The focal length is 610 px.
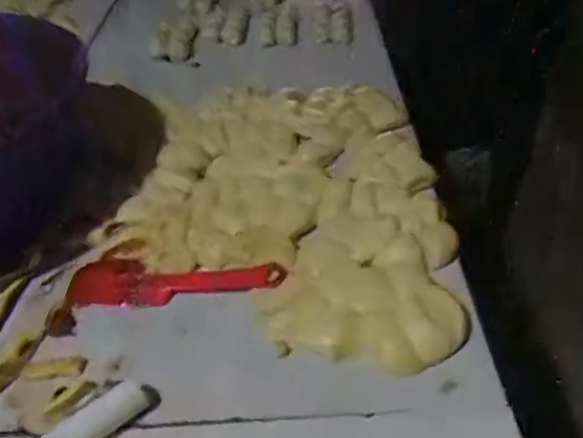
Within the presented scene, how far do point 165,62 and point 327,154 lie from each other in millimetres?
383

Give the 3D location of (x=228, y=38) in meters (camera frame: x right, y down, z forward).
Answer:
(-0.106, -0.306, 1.033)

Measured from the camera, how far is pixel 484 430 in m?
0.429

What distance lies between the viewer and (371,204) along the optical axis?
614 millimetres

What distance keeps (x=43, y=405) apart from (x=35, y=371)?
3.4cm

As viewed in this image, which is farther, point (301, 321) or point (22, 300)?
point (22, 300)

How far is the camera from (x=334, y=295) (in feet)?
1.698

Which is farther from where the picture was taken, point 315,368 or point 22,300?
point 22,300

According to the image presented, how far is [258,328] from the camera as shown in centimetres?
50.2

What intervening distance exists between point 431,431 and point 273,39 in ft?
2.510

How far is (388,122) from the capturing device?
0.736 m

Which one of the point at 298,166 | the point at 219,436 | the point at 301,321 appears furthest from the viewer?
the point at 298,166

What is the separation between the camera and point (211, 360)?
1.596 ft

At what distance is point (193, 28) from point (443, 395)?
79.1 centimetres

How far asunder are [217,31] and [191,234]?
21.58 inches

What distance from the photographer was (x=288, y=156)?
683 millimetres

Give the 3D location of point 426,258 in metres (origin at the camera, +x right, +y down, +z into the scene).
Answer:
(0.123, 0.036, 0.560)

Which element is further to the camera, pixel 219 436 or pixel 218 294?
pixel 218 294

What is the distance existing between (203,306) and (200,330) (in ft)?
0.075

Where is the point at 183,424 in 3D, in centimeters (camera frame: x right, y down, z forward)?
(-7.9, 15.0, 44.7)

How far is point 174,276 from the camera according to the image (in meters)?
0.550

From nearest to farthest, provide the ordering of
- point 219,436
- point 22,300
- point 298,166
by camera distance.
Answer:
point 219,436 → point 22,300 → point 298,166

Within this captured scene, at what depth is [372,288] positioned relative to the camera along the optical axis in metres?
0.527
